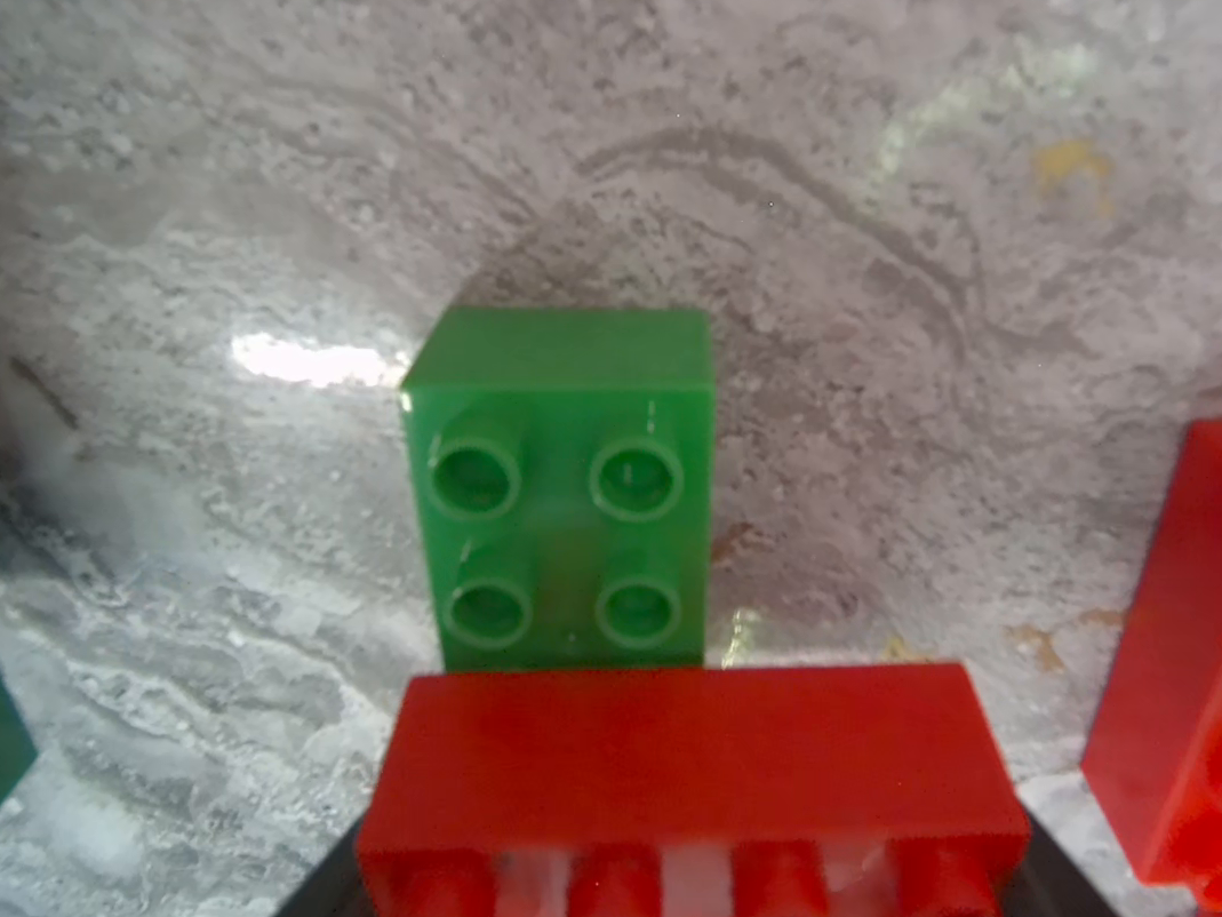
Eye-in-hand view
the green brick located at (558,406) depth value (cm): 7.8
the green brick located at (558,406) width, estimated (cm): 3.0
